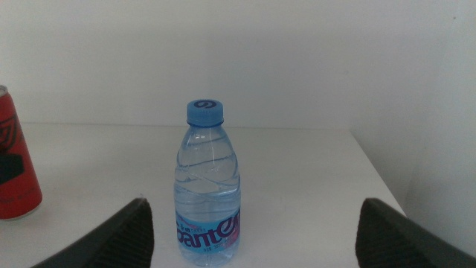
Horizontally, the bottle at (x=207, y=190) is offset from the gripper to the left.
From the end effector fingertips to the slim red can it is 0.38 metres.
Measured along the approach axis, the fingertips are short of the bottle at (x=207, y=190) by 0.17 metres.
